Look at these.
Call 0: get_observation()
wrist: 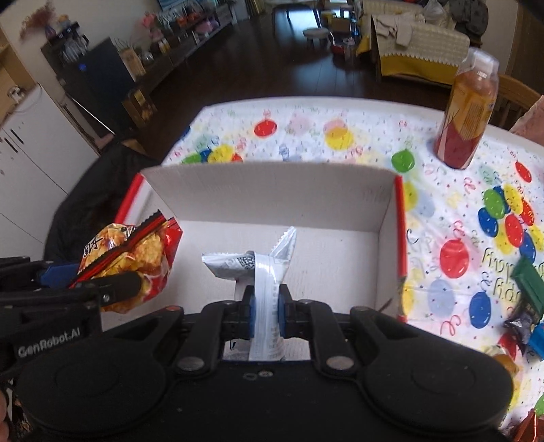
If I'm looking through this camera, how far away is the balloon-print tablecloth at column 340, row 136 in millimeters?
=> 373
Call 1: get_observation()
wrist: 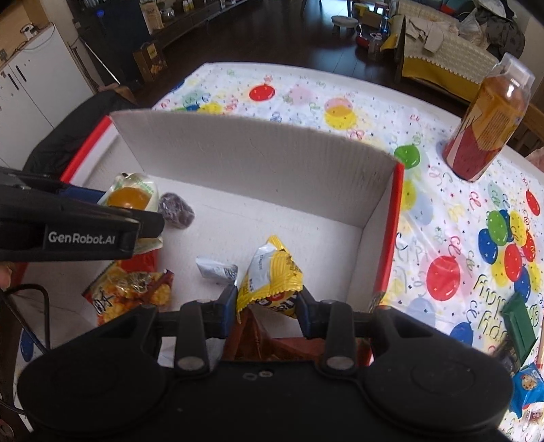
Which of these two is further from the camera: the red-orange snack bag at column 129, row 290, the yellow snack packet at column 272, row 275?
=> red-orange snack bag
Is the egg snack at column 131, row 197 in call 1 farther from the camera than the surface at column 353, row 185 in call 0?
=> No.
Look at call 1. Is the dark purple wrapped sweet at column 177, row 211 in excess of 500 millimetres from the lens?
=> No.
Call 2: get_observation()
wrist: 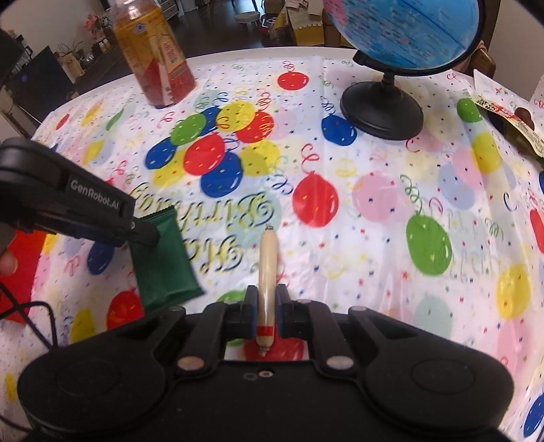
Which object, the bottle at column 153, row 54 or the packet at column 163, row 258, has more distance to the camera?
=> bottle
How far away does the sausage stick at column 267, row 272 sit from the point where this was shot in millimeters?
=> 157
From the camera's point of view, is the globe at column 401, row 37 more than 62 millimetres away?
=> Yes.
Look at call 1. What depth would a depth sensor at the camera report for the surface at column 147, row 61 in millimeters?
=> 1552
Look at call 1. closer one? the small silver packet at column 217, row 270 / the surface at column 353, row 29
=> small silver packet at column 217, row 270
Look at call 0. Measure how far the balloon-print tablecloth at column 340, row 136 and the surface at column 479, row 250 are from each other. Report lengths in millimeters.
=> 270
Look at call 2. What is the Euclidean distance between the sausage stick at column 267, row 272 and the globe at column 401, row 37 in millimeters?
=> 187
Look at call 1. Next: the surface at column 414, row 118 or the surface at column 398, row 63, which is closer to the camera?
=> surface at column 414, row 118
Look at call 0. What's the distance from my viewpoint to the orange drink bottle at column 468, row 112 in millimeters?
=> 221
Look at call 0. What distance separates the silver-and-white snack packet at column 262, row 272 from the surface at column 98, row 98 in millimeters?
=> 2175
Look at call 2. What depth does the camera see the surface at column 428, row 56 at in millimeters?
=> 124
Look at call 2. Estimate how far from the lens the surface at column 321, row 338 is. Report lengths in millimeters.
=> 70
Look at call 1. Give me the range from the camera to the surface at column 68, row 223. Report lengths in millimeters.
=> 74
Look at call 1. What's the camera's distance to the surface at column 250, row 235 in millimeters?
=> 255
